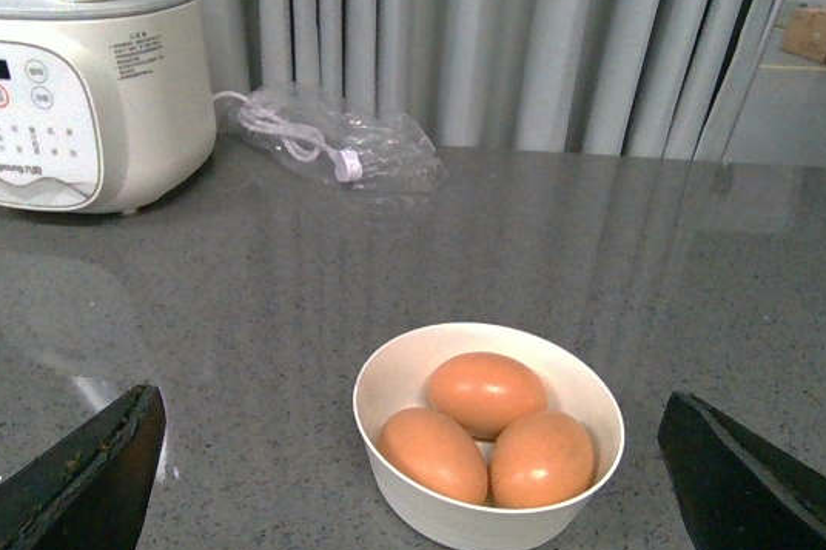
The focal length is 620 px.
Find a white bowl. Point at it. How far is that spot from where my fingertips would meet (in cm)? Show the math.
Where the fingertips would meet: pixel (400, 408), depth ≈ 10.0 cm
White bowl: pixel (393, 375), depth ≈ 30.6 cm
Ahead = object depth - fingertip depth = 30.6 - 10.0 = 20.6 cm
Right of the fingertips ≈ 1.3 cm
Down from the fingertips ≈ 2.9 cm
Total distance = √(ahead² + right² + down²) = √(20.6² + 1.3² + 2.9²) = 20.8 cm
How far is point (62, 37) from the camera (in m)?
0.43
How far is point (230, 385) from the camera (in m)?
0.35
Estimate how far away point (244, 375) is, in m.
0.36
